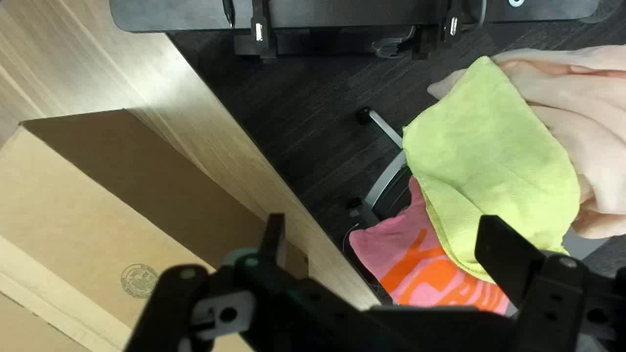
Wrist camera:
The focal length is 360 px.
Operator: Tell me the distance from the camera to the spot at [352, 224].
(a) 1654 mm
(b) 935 mm
(c) 528 mm
(d) 2926 mm
Robot: a
Operator: distance between the spot at [454, 133] and the spot at [67, 196]?
(a) 494 mm
(b) 349 mm
Robot: a
Operator: Which is at a greater distance from the camera, the spot at [354, 207] or the spot at [67, 196]?
(a) the spot at [354, 207]
(b) the spot at [67, 196]
Robot: a
Operator: Which of the spot at [454, 133] and the spot at [306, 309] is at the greater distance from the camera?
(a) the spot at [306, 309]
(b) the spot at [454, 133]
Robot: b
Operator: Work out how far the spot at [387, 325] is from the camera's viewpoint.
(a) 18 mm
(b) 85 mm
(c) 50 mm
(d) 30 mm
Robot: b
Operator: I want to know how far the spot at [347, 164] is from the camera.
(a) 685 mm
(b) 1042 mm
(c) 1587 mm
(d) 450 mm
Robot: c
